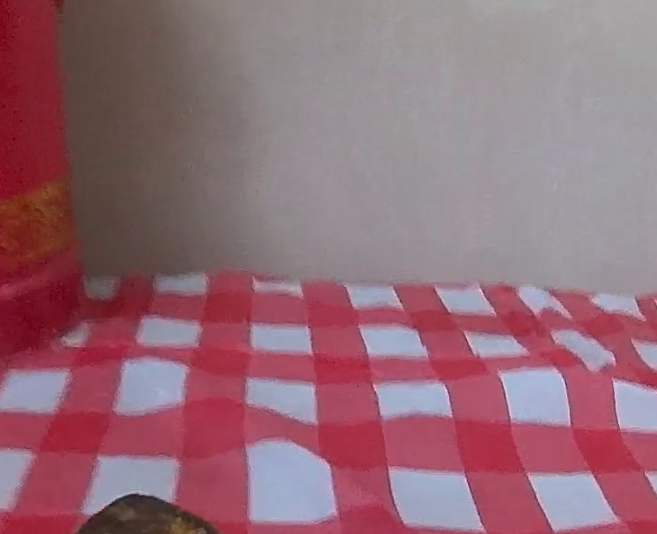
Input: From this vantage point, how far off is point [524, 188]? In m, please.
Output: 0.432 m
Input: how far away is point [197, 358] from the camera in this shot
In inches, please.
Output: 12.0 in
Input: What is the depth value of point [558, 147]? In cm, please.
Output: 42.6 cm
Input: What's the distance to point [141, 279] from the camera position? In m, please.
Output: 0.392 m
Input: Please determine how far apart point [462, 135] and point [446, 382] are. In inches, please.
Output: 7.2 in
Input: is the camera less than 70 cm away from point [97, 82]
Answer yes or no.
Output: yes
